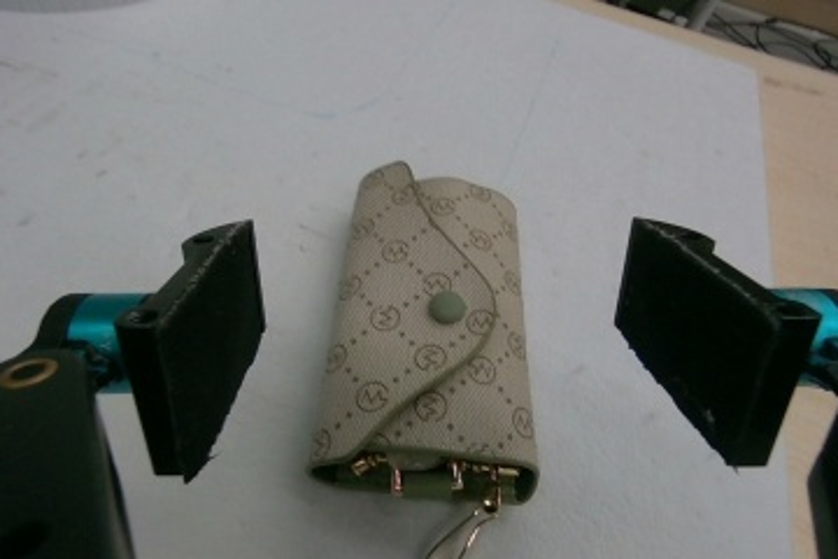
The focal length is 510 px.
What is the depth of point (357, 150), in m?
0.229
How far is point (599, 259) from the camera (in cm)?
20.6
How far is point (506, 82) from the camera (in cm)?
27.9
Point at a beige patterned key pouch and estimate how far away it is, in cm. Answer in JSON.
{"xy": [427, 425], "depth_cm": 13.0}
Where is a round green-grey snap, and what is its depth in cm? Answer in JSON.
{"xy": [445, 308], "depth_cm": 14.1}
